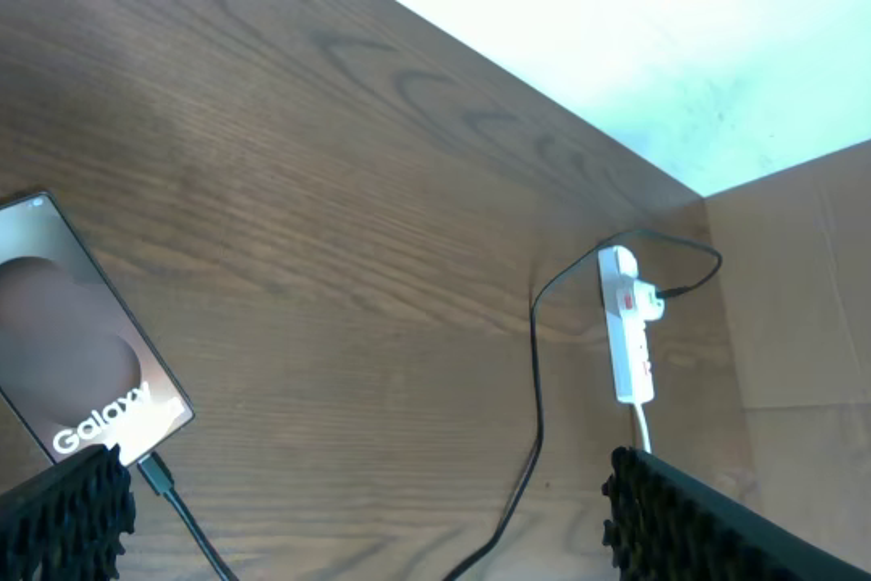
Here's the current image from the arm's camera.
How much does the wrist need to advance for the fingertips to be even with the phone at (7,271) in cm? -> 19.0 cm
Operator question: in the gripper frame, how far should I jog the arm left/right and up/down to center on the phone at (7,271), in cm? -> left by 20.5 cm, down by 4.4 cm
